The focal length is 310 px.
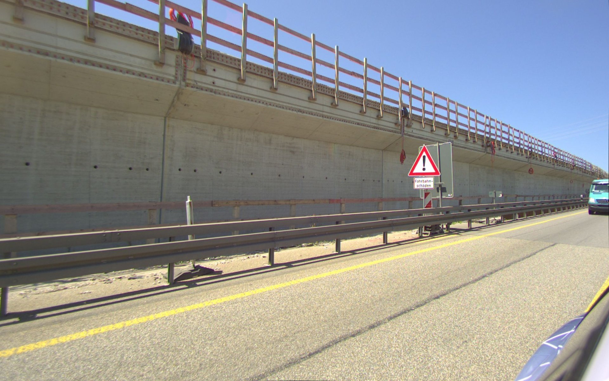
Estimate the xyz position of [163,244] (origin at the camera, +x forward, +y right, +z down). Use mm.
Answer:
(8386, -3649, 1470)

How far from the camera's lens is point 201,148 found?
913 cm

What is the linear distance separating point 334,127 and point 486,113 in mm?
13958

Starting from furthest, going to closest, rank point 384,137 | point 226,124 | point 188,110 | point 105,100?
point 384,137, point 226,124, point 188,110, point 105,100

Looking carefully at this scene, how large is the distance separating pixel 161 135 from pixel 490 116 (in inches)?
814

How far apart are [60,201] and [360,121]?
9.70 meters

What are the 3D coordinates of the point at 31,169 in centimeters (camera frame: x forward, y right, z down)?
(669, -572, -35)

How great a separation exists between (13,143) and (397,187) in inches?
557

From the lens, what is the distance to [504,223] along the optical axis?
45.7 feet

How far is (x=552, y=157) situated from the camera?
3162 centimetres

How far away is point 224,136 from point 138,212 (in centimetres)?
322

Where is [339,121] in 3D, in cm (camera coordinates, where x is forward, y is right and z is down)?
(1147, 141, -231)

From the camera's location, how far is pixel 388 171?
49.6 ft

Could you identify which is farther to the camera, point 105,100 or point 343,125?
point 343,125

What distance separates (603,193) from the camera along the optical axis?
20007 mm

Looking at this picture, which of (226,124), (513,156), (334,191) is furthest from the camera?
(513,156)

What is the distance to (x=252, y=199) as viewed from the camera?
8426 mm

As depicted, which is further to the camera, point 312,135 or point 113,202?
point 312,135

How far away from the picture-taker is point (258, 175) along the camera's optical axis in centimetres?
1043

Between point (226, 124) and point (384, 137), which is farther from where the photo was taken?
point (384, 137)

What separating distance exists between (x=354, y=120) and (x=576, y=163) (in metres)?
43.6

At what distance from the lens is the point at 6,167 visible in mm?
6451

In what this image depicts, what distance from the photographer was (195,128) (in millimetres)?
9044
